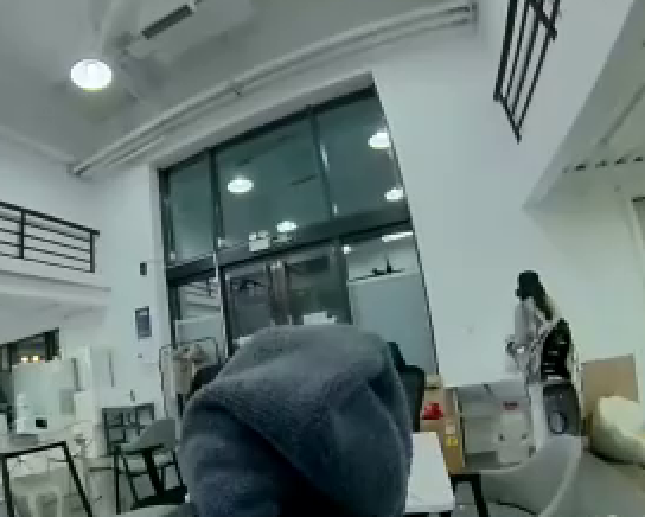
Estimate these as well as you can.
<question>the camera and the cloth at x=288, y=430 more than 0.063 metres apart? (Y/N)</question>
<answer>Y</answer>
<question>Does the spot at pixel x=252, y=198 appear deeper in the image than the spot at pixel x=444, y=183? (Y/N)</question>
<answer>Y</answer>
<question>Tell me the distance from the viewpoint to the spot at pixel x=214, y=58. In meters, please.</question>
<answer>4.84 metres</answer>
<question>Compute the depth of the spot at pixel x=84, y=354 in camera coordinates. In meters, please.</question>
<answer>4.37 metres</answer>
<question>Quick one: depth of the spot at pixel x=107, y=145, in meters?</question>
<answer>4.90 metres</answer>
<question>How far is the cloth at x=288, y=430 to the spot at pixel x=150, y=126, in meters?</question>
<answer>5.61 metres</answer>
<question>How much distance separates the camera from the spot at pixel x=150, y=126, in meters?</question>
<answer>4.75 metres</answer>
